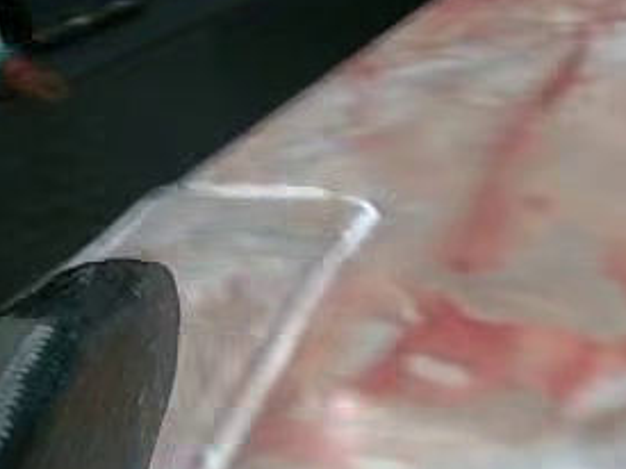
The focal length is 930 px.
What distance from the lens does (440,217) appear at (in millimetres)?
406

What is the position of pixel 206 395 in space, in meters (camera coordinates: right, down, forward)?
(-0.035, 0.053, 0.314)

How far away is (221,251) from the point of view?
1.296ft

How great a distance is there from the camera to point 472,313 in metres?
0.338

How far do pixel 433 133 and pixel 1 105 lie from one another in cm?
73.5

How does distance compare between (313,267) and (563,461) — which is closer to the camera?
(563,461)

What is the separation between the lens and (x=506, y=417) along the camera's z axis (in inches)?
11.29

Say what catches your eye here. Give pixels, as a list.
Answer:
- clear plastic tray (240,292)

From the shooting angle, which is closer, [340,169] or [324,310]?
[324,310]

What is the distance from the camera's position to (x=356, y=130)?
50.2 centimetres

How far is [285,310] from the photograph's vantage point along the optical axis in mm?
350

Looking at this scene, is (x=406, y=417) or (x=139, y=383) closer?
(x=139, y=383)

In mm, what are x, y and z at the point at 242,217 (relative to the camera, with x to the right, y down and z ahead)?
(-31, -8, 419)

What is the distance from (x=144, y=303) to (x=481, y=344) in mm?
242

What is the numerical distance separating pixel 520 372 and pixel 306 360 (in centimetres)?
7.5

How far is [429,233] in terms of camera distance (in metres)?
0.395

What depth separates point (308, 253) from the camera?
383 millimetres

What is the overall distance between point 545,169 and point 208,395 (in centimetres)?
20.3
